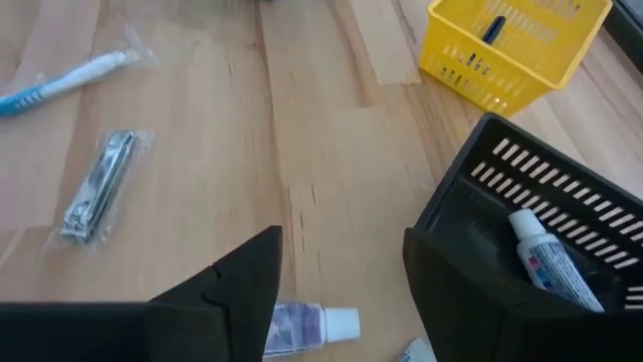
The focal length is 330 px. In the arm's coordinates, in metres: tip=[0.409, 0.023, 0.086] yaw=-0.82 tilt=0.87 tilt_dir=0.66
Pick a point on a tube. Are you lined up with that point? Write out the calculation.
Tube: at (555, 276)
Going straight down, the gripper lands at: (318, 293)
Error right in the picture ≈ 0.141 m
Error up in the picture ≈ 0.011 m
Picture right, in the arm's axes = (cos(yaw), sin(yaw)) = (cos(-0.82), sin(-0.82)) = (0.682, -0.731)
Picture up, in the arm's axes = (-sin(yaw), cos(yaw)) = (0.731, 0.682)
Move = error right × picture right + error up × picture up = 0.141 × (0.682, -0.731) + 0.011 × (0.731, 0.682) = (0.104, -0.096) m
New position = tip + move = (0.409, 0.023) + (0.104, -0.096) = (0.513, -0.073) m
Distance to move = √(0.104² + (-0.096)²) = 0.142 m
Lined up (within 0.02 m)? 0.142 ≥ 0.02, so no
